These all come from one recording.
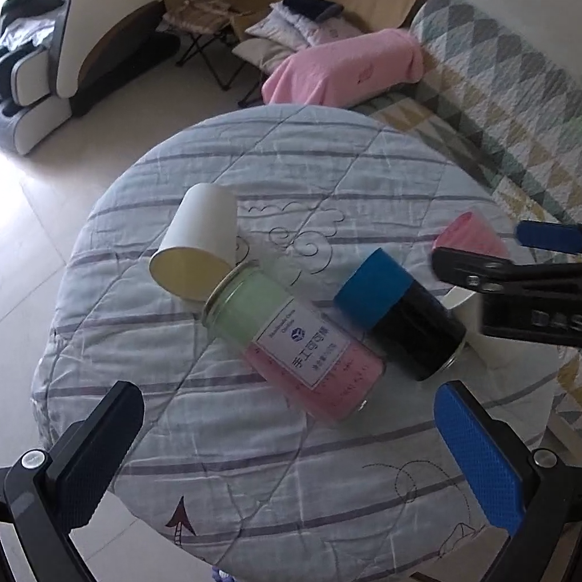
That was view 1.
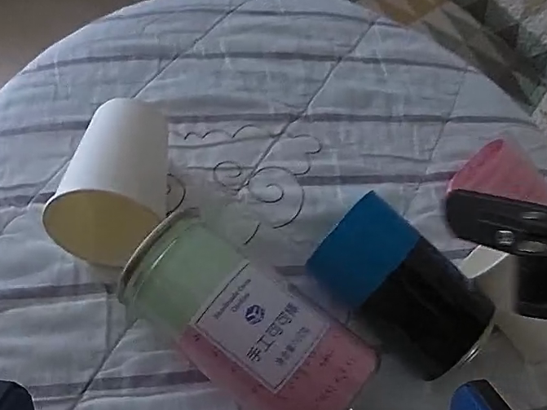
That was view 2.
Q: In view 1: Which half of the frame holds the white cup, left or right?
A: Left
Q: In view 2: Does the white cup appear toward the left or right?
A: Left
